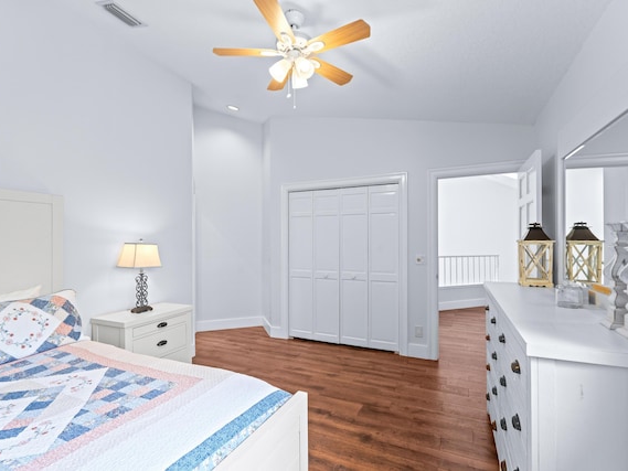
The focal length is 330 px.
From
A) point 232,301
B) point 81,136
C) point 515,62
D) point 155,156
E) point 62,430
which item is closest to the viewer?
point 62,430

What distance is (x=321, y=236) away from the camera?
4179mm

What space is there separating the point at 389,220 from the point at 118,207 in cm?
270

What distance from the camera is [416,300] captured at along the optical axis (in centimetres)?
362

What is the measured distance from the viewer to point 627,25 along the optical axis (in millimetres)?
1437

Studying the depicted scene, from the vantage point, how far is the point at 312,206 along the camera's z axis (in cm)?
422

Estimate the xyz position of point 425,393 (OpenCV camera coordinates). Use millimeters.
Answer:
(926, 1308, 2751)

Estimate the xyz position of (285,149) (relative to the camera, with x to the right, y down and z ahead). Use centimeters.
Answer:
(-37, -111, 430)

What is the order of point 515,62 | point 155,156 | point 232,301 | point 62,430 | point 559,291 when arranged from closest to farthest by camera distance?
point 62,430 < point 559,291 < point 515,62 < point 155,156 < point 232,301

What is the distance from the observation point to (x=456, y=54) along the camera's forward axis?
2.19m

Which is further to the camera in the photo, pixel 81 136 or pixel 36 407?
pixel 81 136

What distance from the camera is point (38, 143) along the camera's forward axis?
2.34 meters

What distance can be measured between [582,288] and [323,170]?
2947 mm

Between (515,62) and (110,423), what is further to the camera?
(515,62)

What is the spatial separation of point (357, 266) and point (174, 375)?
2741 millimetres

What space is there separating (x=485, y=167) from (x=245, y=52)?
251cm

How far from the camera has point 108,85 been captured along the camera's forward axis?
9.32ft

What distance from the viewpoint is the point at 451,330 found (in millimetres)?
4708

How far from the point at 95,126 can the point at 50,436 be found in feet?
8.03

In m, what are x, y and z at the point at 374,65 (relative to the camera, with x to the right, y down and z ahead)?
(0.46, -1.29, 2.53)

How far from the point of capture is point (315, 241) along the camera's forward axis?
421 centimetres

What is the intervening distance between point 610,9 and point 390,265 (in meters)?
2.68

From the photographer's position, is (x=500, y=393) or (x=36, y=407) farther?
(x=500, y=393)
